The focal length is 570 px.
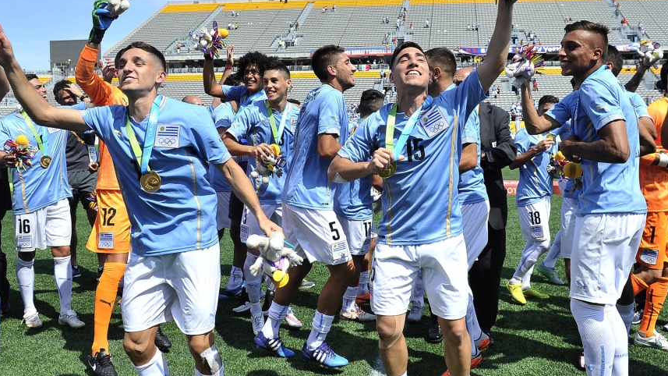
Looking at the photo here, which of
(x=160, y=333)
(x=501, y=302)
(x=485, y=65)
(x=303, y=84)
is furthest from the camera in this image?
(x=303, y=84)

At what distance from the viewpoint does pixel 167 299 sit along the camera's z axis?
351cm

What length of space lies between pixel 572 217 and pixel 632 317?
1.43 m

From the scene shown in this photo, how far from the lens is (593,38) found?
3677 mm

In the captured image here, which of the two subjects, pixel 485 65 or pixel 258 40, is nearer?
pixel 485 65

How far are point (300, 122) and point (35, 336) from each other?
11.1ft

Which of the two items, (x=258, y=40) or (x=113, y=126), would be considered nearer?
(x=113, y=126)

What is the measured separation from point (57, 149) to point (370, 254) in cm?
399

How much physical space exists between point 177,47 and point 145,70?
47.1 metres

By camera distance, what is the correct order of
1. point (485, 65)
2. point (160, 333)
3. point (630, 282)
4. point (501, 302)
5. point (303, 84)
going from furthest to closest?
point (303, 84) → point (501, 302) → point (160, 333) → point (630, 282) → point (485, 65)

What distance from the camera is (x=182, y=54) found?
154 feet

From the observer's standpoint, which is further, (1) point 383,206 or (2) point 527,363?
(2) point 527,363

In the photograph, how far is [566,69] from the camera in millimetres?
3785

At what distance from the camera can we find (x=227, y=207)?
743cm

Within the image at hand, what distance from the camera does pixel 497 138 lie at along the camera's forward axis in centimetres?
499

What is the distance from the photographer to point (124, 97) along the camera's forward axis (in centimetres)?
543

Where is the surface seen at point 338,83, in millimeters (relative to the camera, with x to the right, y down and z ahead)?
(42, -913, 5004)

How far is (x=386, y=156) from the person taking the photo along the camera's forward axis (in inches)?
125

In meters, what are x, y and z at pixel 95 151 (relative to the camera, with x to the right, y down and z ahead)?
(-3.54, -0.54, 8.56)

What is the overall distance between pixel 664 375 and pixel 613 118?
232 centimetres

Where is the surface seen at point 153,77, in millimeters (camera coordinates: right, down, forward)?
(-1090, -668, 3484)

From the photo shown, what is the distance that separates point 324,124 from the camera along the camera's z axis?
451cm

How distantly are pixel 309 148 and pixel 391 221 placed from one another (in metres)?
1.43
